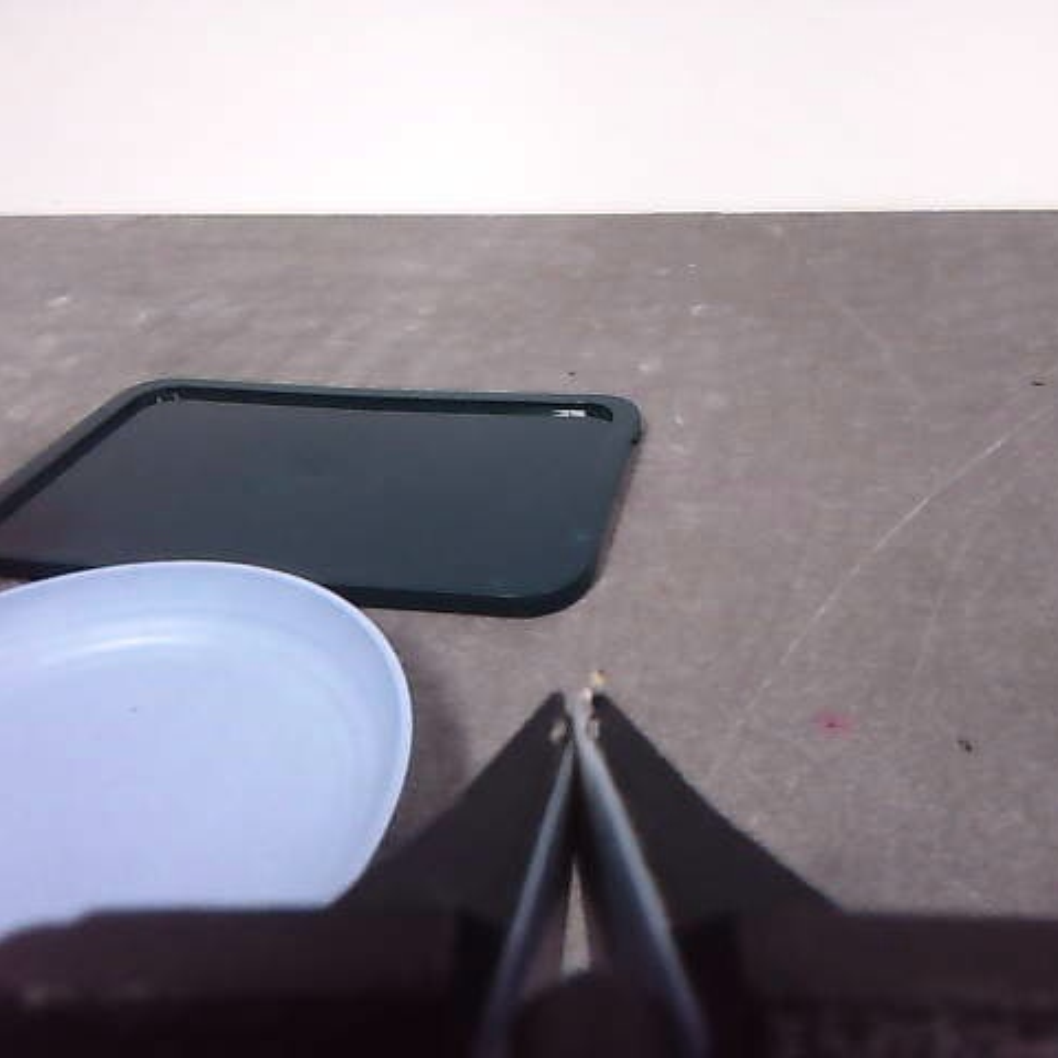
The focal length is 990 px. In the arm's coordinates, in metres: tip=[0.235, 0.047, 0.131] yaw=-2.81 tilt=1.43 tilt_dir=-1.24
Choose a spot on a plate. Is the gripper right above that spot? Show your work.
Plate: pixel (150, 732)
Spot straight below the gripper: below the image
Offset right in the image ~ -0.136 m
Offset up in the image ~ 0.147 m
Image right, in the arm's axes = (cos(yaw), sin(yaw)) = (cos(-2.81), sin(-2.81)) = (-0.946, -0.326)
Image up, in the arm's axes = (-sin(yaw), cos(yaw)) = (0.326, -0.946)
Move = offset right * image right + offset up * image up = -0.136 * (-0.946, -0.326) + 0.147 * (0.326, -0.946) = (0.177, -0.095) m
Goal = tip + move = (0.235, 0.047) + (0.177, -0.095) = (0.412, -0.048) m
Distance to move = sqrt(0.177**2 + (-0.095)**2) = 0.201 m
Lined up (within 0.02 m)? 0.201 >= 0.02, so no
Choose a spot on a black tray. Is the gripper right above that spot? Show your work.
Black tray: pixel (415, 501)
Spot straight below the gripper: below the image
Offset right in the image ~ -0.070 m
Offset up in the image ~ 0.270 m
Image right, in the arm's axes = (cos(yaw), sin(yaw)) = (cos(-2.81), sin(-2.81)) = (-0.946, -0.326)
Image up, in the arm's axes = (-sin(yaw), cos(yaw)) = (0.326, -0.946)
Move = offset right * image right + offset up * image up = -0.070 * (-0.946, -0.326) + 0.270 * (0.326, -0.946) = (0.154, -0.233) m
Goal = tip + move = (0.235, 0.047) + (0.154, -0.233) = (0.389, -0.186) m
Distance to move = sqrt(0.154**2 + (-0.233)**2) = 0.279 m
Lined up (within 0.02 m)? 0.279 >= 0.02, so no
